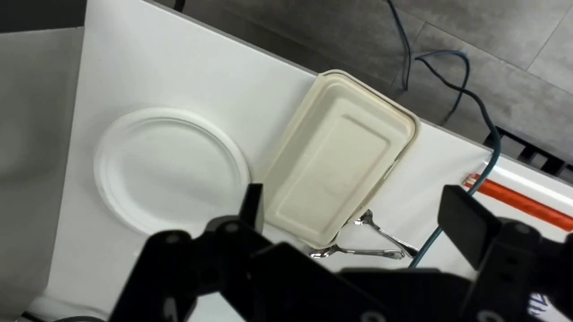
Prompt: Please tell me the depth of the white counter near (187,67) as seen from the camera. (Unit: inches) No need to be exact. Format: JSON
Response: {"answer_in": 17}

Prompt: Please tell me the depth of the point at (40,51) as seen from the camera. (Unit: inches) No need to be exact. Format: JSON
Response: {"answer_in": 15}

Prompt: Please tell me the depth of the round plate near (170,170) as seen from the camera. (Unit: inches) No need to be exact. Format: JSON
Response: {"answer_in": 19}

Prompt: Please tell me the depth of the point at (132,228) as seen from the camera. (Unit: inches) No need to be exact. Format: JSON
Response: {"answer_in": 20}

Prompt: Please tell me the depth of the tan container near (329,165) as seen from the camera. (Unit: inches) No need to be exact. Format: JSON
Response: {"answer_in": 16}

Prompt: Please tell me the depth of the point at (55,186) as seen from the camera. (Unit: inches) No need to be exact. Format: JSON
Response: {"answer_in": 20}

